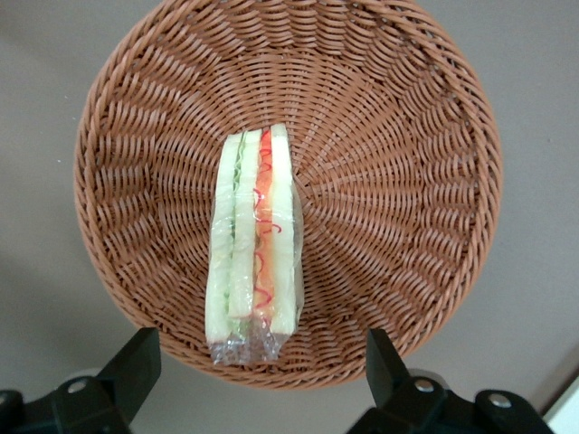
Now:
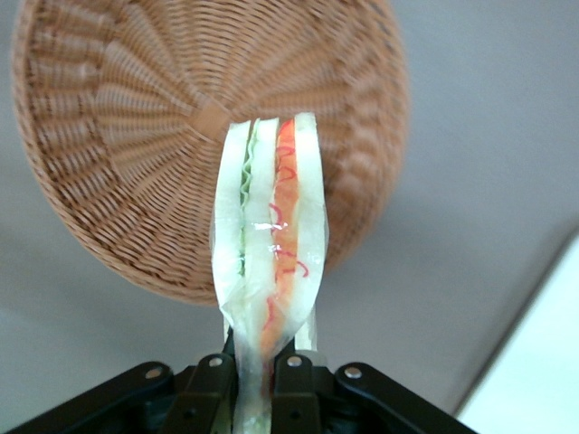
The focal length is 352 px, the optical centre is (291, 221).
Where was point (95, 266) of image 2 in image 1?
[103, 316]
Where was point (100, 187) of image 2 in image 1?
[141, 240]
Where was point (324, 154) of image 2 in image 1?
[389, 246]
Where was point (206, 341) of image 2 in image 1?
[214, 411]
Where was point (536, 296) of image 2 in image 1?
[555, 406]
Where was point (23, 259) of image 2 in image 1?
[15, 296]
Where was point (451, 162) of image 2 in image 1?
[501, 270]
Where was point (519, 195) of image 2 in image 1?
[555, 311]
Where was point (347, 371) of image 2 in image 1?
on the gripper
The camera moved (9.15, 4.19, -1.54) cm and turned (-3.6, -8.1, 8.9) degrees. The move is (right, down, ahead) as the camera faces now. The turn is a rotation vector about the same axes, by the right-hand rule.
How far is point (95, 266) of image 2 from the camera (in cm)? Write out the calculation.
In image 1: (103, 316)
Lens distortion: small
Without the rotation = (103, 316) rotated by (3.6, 8.1, -8.9) degrees = (179, 310)
Parallax in x = 179 - 95 = 84 px
Pixels from centre = 179 - 291 = -112 px
Depth = (focal length * move right - pixels from centre * move ahead) / parallax = (352 * 9.15 - (-112) * (-1.54)) / 84 = (3220.8 - 172.48) / 84 = 3048.32 / 84 = 36.3 cm
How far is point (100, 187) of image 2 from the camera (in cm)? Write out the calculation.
In image 1: (141, 240)
Lens distortion: small
Without the rotation = (141, 240) rotated by (3.6, 8.1, -8.9) degrees = (200, 236)
Parallax in x = 200 - 100 = 100 px
Pixels from centre = 200 - 291 = -91 px
Depth = (focal length * move right - pixels from centre * move ahead) / parallax = (352 * 9.15 - (-91) * (-1.54)) / 100 = (3220.8 - 140.14) / 100 = 3080.66 / 100 = 30.8 cm
